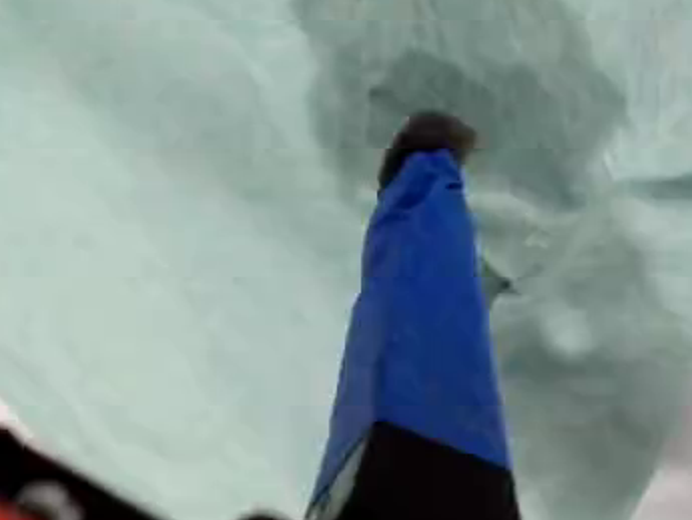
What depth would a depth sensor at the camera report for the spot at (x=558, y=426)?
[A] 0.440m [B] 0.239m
B
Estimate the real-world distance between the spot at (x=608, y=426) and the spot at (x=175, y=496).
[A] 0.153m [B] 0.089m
A
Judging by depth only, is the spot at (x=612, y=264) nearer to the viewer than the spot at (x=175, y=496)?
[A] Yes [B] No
A
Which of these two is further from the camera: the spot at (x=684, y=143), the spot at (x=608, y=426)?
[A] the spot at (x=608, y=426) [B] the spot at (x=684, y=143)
A
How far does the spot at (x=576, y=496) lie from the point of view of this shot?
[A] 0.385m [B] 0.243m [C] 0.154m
B
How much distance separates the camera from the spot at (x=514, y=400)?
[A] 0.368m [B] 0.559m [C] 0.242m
C
